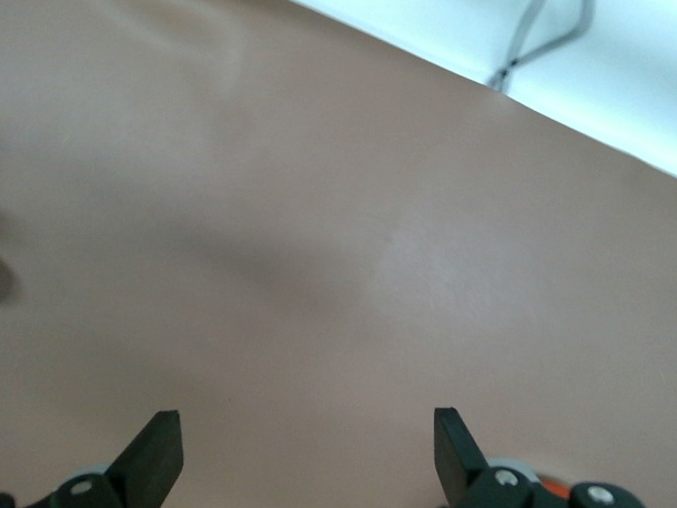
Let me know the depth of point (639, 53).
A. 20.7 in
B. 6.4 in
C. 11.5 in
A
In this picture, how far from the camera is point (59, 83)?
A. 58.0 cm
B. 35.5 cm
A
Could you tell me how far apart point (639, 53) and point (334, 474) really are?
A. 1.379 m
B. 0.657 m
B
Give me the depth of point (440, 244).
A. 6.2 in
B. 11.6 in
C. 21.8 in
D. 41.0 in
C
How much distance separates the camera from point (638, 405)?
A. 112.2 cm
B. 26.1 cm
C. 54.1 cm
C
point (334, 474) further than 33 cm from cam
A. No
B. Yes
B
